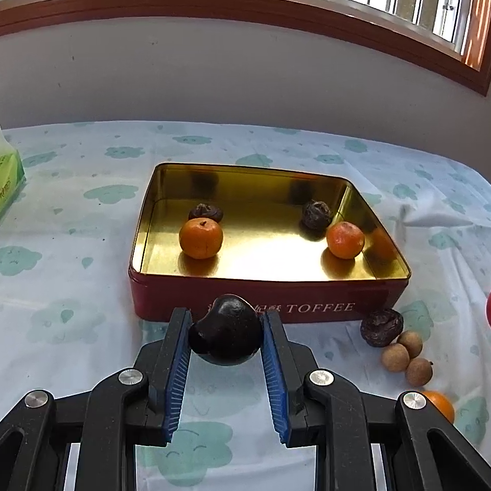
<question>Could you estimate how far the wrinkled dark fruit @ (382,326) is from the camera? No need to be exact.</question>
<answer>Approximately 23 centimeters.</answer>
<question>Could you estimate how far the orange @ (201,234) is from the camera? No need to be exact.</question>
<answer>Approximately 28 centimeters.</answer>
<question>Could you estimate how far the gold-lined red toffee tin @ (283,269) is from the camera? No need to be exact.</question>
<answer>Approximately 30 centimeters.</answer>
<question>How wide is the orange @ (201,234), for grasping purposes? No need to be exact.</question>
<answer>Approximately 4 centimeters.</answer>
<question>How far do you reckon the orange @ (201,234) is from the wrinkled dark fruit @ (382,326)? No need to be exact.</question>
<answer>Approximately 18 centimeters.</answer>
